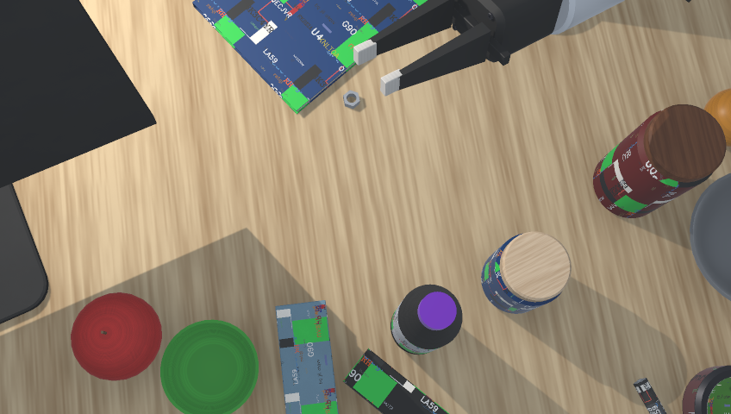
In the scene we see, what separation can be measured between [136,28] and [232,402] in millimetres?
408

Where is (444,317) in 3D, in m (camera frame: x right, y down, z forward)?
(0.063, 0.089, 0.606)

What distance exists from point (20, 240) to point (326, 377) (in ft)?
1.090

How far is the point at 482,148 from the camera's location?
80.0cm

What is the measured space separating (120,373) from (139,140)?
24.5 cm

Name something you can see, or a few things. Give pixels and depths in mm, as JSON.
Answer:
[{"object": "nut", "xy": [353, 95], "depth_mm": 803}, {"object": "bowl", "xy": [209, 368], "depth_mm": 730}, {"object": "bottle", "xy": [426, 319], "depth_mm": 605}, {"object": "jar", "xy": [526, 272], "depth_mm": 674}]

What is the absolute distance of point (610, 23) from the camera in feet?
2.761

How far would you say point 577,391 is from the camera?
29.27 inches

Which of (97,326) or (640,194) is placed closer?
(97,326)

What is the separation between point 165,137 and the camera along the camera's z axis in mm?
789

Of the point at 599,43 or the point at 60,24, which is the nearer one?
the point at 60,24

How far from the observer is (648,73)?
829 millimetres

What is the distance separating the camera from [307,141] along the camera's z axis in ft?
2.605

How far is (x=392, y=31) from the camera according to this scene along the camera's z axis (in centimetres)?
52.4

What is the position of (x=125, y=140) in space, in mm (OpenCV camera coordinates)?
(-249, -69, 786)

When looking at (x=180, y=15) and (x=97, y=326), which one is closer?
(x=97, y=326)

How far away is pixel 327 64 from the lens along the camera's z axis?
80.5 cm

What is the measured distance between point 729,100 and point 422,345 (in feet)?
1.351
